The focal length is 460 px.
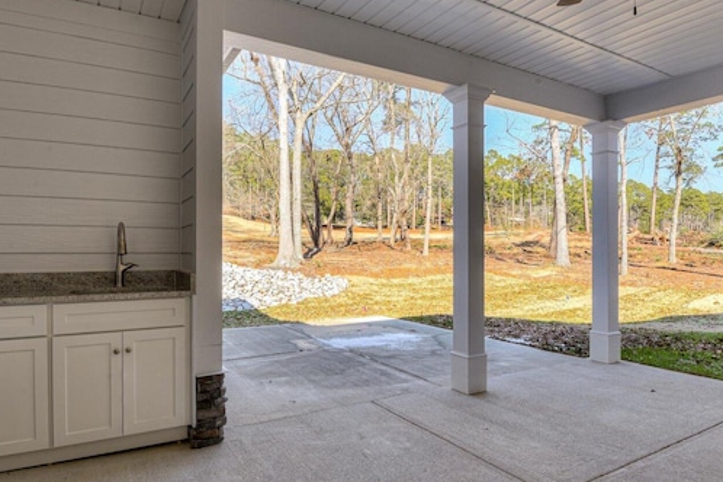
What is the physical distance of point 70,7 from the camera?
2.94 metres

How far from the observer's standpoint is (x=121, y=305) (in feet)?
8.42

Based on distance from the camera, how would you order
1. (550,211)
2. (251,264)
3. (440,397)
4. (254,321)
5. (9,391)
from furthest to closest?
(550,211) → (251,264) → (254,321) → (440,397) → (9,391)

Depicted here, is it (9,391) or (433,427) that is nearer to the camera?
(9,391)

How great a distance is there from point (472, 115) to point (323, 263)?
9.19m

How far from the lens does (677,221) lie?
12.2 metres

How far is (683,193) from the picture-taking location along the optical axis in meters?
12.3

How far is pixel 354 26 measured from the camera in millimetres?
3217

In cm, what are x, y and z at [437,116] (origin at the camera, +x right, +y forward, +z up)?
(244, 1472, 394)

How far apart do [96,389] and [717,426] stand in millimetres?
3840

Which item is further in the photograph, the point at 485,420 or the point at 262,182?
the point at 262,182

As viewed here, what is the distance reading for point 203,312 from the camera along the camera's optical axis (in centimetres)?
266

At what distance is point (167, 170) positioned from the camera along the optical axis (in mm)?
3174

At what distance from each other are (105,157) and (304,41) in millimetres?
1495

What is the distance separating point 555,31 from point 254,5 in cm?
211

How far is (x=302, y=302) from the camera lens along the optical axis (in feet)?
32.9

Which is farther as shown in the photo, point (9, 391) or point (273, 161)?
point (273, 161)

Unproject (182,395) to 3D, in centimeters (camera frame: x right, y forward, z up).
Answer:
(-106, 268, -91)

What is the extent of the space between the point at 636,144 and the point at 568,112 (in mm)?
9972

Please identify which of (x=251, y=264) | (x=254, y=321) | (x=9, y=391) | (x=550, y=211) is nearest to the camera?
(x=9, y=391)

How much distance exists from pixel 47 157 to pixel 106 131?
0.38 meters

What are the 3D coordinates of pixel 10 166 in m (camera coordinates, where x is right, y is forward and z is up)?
(-2.10, 2.78, 0.45)

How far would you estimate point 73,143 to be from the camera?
293cm
